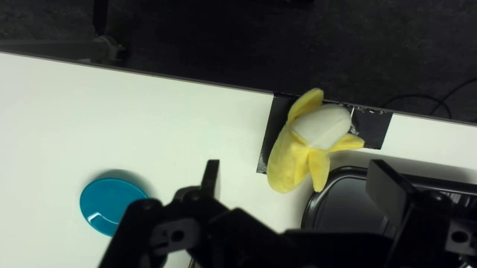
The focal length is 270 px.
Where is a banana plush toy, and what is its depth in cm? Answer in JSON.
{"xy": [285, 163], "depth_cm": 28.9}
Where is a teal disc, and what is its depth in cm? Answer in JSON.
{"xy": [108, 204], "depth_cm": 38.3}
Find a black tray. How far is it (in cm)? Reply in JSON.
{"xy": [344, 204], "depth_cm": 37.3}
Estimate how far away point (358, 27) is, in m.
1.025
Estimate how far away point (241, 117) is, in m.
0.346
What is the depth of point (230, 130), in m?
0.352
